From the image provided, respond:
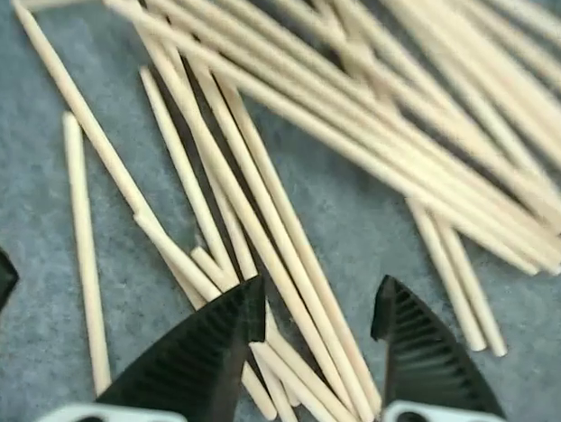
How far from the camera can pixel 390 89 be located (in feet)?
0.573

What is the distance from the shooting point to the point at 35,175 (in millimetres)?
171

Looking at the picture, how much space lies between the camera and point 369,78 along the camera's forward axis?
174 mm

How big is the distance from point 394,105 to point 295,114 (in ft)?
0.142

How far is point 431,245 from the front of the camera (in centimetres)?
17.4

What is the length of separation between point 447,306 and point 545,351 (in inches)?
1.80

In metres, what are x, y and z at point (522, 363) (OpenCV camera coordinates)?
(0.104, 0.065, 0.177)

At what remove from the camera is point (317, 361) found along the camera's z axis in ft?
0.573

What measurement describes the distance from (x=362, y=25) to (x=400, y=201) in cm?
7.6

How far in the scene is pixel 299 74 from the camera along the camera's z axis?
170 millimetres

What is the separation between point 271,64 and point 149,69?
0.051m

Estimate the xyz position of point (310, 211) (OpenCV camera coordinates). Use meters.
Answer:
(0.013, 0.000, 0.175)

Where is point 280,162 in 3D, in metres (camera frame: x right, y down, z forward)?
(0.000, -0.021, 0.175)

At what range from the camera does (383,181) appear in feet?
0.579

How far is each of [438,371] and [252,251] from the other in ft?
0.324

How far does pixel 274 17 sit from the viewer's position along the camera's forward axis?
17.5cm

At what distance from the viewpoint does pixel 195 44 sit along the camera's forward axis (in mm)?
170

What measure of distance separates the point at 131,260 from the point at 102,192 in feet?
0.101
